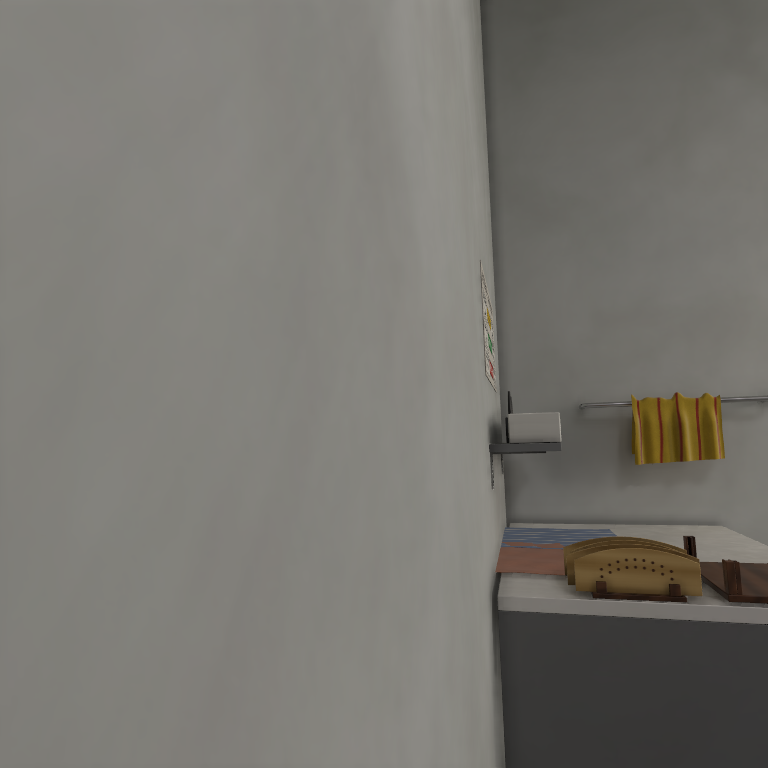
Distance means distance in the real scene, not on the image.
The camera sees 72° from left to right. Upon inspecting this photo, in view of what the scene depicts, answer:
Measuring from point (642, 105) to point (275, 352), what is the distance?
2.001 metres

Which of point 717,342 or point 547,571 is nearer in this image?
point 547,571

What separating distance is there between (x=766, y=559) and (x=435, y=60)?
45.93 inches

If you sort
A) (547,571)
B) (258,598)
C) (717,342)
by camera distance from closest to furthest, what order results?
1. (258,598)
2. (547,571)
3. (717,342)

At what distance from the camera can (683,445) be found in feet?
4.895

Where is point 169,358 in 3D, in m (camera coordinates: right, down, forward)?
(-0.044, -0.005, 0.109)

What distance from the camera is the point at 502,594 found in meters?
0.906

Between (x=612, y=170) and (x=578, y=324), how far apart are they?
0.518 meters

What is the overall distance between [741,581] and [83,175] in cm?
111.0

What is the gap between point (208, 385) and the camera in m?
0.122

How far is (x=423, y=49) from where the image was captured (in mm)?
481

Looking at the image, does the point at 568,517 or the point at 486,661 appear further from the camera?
the point at 568,517

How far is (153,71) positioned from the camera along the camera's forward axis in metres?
0.109

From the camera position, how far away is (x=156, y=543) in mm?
102

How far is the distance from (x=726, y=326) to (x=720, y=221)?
0.328 meters

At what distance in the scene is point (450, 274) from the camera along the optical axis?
1.933 ft

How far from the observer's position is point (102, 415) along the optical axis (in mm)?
91

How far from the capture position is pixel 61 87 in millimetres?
86

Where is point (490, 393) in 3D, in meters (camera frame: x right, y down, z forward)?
(0.246, 0.022, 1.221)

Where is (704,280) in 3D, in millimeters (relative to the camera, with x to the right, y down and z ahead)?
(981, -317, 1619)

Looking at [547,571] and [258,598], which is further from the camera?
[547,571]

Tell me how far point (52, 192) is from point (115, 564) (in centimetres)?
6.2

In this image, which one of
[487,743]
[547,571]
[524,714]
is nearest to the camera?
[487,743]
